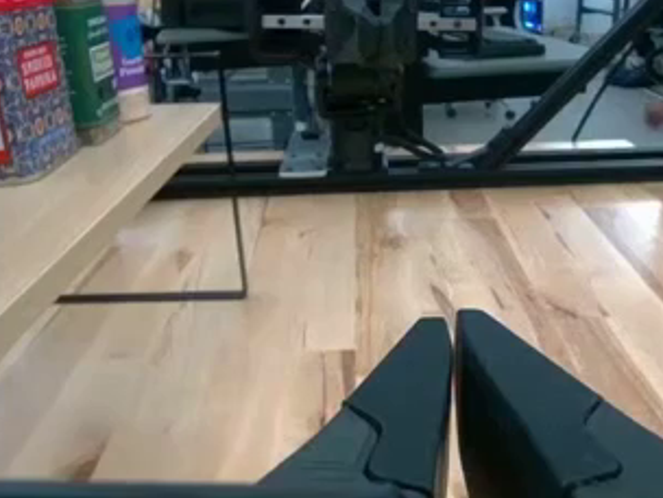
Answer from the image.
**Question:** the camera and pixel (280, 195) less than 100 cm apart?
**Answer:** yes

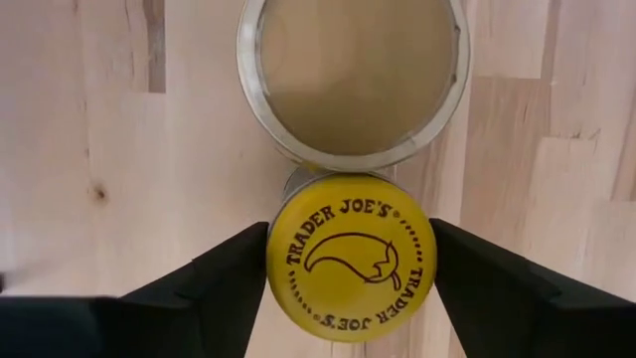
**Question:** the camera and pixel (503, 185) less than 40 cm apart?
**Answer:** yes

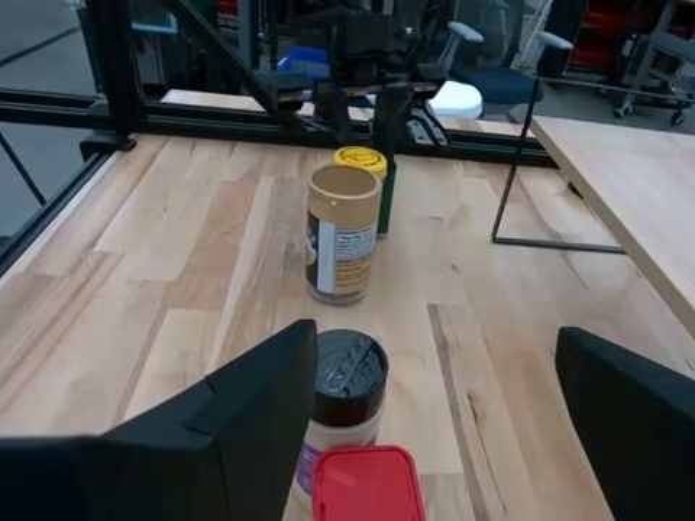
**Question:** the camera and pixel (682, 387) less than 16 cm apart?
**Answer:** yes

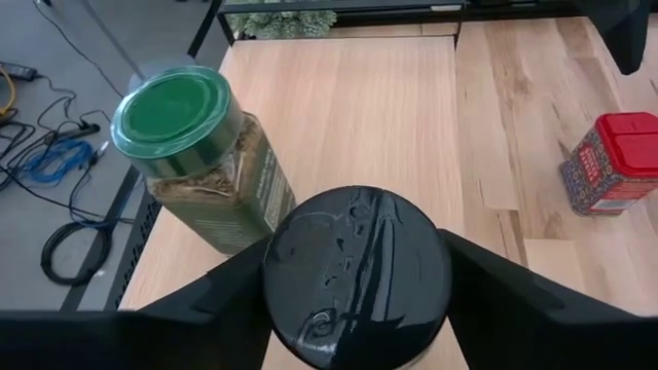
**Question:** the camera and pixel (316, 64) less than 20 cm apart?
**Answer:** no

